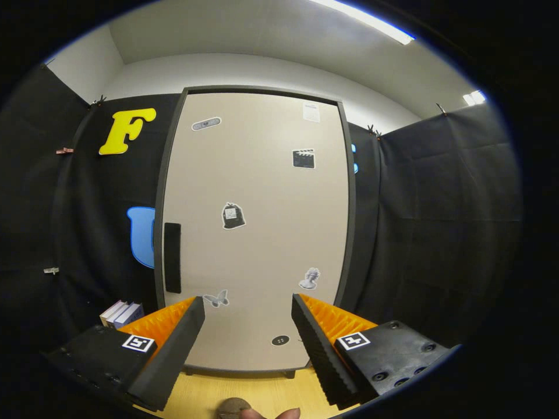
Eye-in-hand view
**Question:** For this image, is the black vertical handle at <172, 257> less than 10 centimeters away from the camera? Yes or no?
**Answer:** No

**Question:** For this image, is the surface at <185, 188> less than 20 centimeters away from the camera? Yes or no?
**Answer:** No

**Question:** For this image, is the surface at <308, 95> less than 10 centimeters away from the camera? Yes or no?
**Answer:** No

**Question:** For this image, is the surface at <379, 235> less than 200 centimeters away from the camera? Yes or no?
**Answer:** Yes

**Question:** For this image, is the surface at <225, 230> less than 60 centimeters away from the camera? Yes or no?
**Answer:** Yes

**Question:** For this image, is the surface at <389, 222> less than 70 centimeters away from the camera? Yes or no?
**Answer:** No

